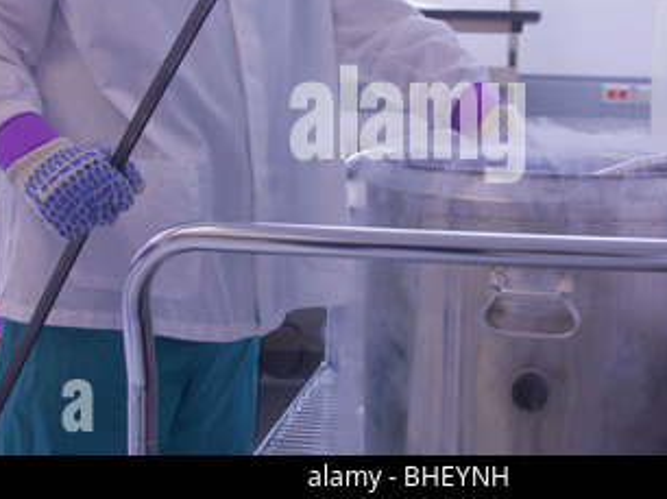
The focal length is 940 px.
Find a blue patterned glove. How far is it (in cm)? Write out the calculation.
Pixel: (75, 186)
Edge pixels: (7, 173), (131, 199)
Span in the image = √((131 − 7)² + (199 − 173)²) = 127 px
Actual span ≈ 16.4 cm
Depth = focal length × actual span / span in the image = 940 × 16.4 / 127 = 121.4 cm
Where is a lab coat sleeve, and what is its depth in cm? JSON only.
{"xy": [389, 25], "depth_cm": 160.0}
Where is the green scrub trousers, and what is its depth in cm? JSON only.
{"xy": [96, 395], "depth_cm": 139.8}
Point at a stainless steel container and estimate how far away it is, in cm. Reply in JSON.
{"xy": [543, 319], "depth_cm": 99.5}
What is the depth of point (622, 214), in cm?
103.2
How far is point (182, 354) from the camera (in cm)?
144.3
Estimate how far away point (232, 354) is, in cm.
153.3
